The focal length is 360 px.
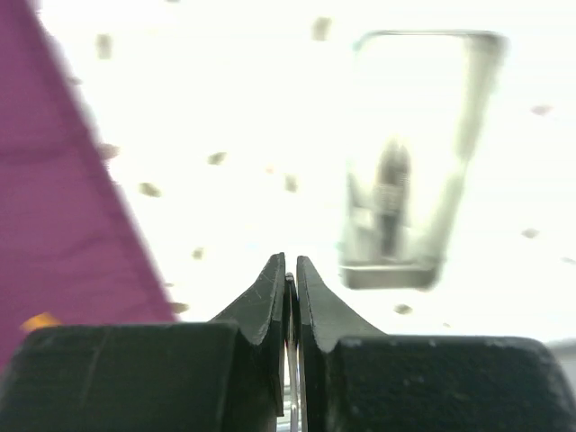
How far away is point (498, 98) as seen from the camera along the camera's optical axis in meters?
0.253

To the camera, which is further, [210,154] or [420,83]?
[210,154]

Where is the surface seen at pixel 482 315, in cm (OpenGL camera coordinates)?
(19.8, -9.9, -37.0)

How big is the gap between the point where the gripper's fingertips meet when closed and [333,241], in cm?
16.6

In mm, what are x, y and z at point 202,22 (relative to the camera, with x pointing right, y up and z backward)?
(-58, 124, -220)

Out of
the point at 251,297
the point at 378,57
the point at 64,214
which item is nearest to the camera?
the point at 251,297

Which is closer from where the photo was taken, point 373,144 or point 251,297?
point 251,297

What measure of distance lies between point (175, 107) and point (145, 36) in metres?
0.046

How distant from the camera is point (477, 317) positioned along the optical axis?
1.219 ft

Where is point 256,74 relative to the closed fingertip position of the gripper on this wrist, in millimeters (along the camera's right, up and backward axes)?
(-25, 117, -88)

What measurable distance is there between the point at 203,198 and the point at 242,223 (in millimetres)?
38

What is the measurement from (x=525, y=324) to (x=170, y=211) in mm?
384

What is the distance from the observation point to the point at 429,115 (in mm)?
257

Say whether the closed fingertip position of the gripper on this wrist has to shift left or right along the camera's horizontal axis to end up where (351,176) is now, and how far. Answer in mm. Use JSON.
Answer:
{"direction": "right", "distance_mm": 46}

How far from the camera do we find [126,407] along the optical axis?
0.096 feet

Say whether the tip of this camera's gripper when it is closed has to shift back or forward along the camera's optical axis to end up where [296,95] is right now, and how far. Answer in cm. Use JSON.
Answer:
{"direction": "forward", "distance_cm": 9.6}

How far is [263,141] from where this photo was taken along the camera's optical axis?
262mm

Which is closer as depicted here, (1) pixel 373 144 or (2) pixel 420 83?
(2) pixel 420 83

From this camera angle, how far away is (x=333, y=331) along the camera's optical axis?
2.87 inches

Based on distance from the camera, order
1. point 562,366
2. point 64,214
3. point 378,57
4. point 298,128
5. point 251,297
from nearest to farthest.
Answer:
point 251,297
point 378,57
point 298,128
point 64,214
point 562,366

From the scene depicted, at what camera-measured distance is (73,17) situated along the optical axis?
215mm

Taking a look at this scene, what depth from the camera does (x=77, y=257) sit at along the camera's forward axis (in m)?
0.307

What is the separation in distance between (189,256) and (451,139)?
0.777ft

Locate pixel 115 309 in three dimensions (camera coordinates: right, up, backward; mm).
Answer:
(-174, -85, -340)

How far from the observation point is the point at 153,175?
27.2cm

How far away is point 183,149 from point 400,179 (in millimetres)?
169

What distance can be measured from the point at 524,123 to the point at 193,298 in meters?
0.317
